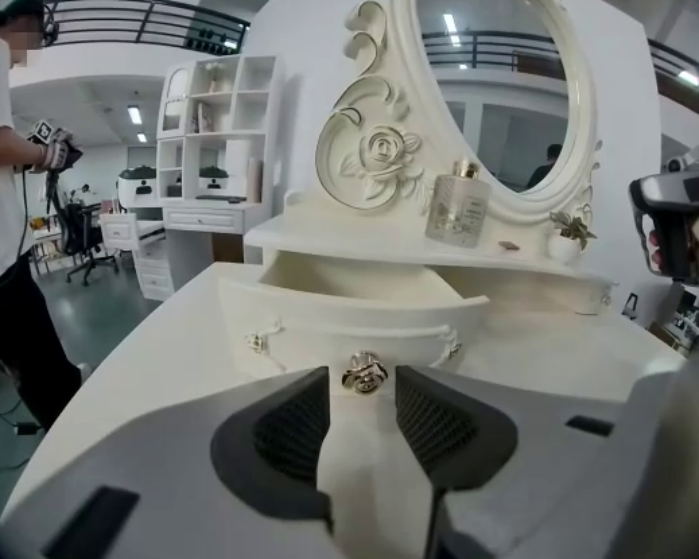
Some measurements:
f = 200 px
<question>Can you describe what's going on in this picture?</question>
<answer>A gripper with two dark, textured jaws is held in front of a cream-colored vanity with an open drawer and an ornate oval mirror. A person in a white top and dark trousers stands at the left, holding a device. Behind them are white shelves, desks and a dark office chair in a large room with a railed upper level.</answer>
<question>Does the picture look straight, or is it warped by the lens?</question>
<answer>It is noticeably warped, with a wide-angle lens look that bends lines toward the edges.</answer>
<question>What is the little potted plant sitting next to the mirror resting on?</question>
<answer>The vanity's raised shelf</answer>
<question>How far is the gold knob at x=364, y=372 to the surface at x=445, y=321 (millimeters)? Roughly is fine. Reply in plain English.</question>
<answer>59 millimetres or so.</answer>
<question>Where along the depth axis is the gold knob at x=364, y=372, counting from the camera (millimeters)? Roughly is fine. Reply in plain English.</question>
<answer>It's about 121 millimetres away.</answer>
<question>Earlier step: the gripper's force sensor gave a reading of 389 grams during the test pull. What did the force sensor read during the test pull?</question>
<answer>It read 389 grams.</answer>
